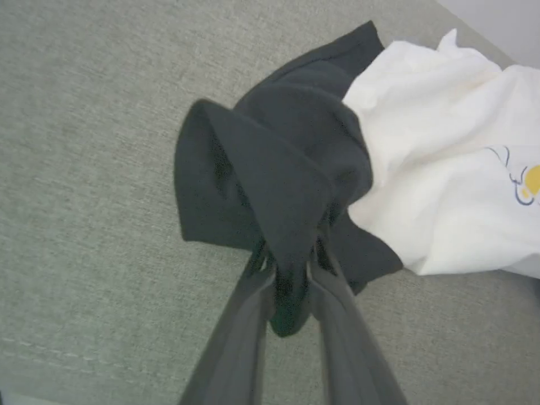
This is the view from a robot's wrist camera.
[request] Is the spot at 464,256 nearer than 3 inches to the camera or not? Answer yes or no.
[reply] No.
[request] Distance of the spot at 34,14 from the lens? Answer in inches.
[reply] About 5.4 inches.
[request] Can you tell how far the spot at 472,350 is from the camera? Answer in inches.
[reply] About 6.3 inches.
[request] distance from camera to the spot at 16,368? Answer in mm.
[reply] About 112 millimeters.
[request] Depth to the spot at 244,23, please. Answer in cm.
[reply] About 16.9 centimeters.
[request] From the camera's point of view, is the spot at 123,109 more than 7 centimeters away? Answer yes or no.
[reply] Yes.
